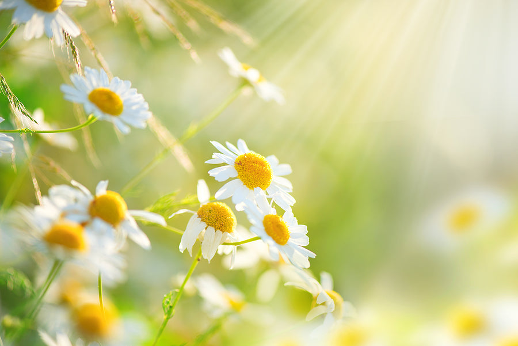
[INFO] approx. length of the white daisy petal cluster near (67, 238): 28 mm
[INFO] longest side of the daisy flower near (105, 211): 26 mm
